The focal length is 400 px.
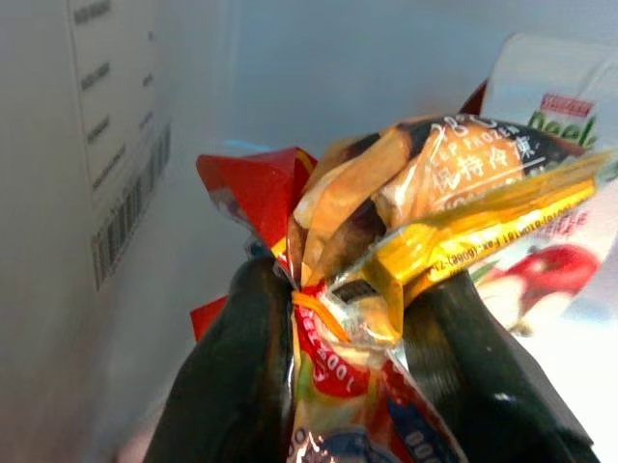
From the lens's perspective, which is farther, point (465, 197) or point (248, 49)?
point (248, 49)

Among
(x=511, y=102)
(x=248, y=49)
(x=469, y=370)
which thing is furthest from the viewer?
(x=248, y=49)

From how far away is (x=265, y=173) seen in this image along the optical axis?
0.265 feet

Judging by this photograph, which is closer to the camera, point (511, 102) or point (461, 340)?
point (461, 340)

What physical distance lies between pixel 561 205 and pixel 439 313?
0.03 m

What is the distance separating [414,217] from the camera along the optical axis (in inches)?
2.65

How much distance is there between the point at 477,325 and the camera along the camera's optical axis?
6.3 cm

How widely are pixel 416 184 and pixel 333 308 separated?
0.03 m

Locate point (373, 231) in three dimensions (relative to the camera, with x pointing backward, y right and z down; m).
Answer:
(-0.071, 0.011, 0.000)

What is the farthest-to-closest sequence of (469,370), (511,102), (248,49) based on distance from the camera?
1. (248,49)
2. (511,102)
3. (469,370)

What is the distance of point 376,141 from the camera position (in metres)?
0.08

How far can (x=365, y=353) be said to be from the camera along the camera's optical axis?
69 mm

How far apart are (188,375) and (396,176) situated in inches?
1.91

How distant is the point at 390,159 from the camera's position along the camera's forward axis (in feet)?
0.24

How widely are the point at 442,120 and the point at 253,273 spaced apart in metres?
0.05

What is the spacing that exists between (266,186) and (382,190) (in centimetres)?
2.3

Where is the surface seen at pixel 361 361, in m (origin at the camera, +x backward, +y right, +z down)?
(-0.069, 0.009, 0.023)

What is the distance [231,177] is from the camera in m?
0.08

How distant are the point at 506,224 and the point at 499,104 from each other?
0.07 meters

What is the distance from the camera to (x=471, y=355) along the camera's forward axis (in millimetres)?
60

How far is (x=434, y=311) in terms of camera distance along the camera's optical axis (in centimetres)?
6.4

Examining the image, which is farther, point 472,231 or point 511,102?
point 511,102

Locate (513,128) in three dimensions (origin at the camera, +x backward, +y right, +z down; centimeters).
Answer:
(-7.6, 3.9, -2.0)
